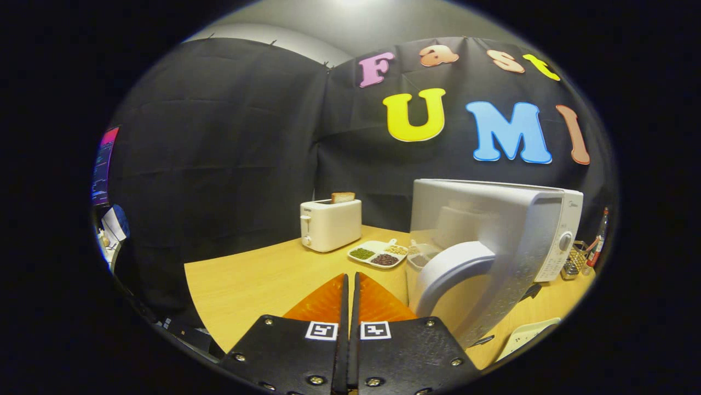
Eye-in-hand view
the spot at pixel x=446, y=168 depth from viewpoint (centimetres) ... 63.9
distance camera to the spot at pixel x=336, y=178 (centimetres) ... 96.6
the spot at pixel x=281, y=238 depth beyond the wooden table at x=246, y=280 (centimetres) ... 55.0
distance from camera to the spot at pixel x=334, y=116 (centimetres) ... 93.5
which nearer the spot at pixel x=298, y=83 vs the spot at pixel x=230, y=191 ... spot at pixel x=230, y=191
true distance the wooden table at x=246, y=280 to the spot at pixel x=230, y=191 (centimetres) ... 52.0
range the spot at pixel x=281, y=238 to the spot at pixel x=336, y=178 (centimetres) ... 48.1
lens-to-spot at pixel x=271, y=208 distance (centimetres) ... 83.2
